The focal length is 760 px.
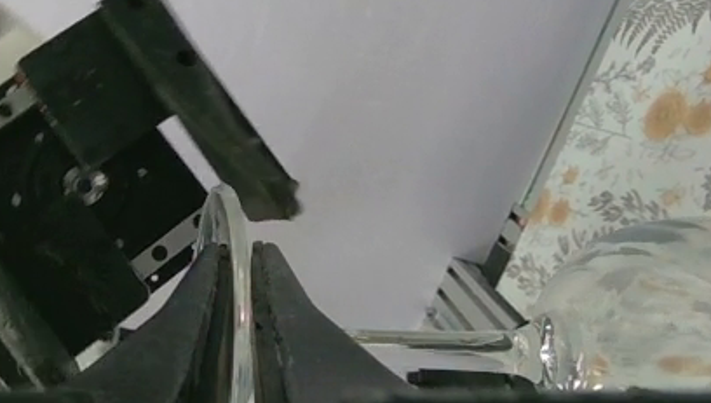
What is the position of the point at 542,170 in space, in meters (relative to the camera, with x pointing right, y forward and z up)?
(0.193, 0.833, 0.035)

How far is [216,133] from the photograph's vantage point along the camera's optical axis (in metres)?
0.232

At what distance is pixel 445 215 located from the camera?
913mm

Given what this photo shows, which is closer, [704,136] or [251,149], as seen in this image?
[251,149]

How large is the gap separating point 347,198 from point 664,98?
0.344 m

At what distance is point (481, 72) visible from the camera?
0.863 metres

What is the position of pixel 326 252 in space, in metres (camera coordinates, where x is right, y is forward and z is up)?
(-0.037, 0.893, -0.058)

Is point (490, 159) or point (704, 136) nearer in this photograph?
point (704, 136)

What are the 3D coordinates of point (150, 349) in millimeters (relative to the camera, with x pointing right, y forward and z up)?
(-24, 87, -17)

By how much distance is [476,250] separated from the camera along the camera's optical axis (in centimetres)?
93.7

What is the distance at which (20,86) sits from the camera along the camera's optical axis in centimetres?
27.4

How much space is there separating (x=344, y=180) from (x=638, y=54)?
12.81 inches

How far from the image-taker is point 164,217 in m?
0.286

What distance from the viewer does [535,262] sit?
782 mm

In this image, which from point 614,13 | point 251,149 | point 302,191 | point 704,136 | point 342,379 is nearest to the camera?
point 342,379

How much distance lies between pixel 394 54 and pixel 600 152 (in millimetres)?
235

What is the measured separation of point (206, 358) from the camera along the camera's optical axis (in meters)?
0.088

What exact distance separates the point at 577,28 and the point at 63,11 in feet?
1.837

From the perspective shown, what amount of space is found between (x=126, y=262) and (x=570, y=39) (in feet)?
2.336

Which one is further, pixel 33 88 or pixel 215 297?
pixel 33 88

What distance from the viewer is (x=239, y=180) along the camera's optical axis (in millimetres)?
225

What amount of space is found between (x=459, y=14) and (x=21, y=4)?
1.520 ft

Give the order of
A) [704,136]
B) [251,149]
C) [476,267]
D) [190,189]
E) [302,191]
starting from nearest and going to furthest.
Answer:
[251,149], [190,189], [704,136], [302,191], [476,267]
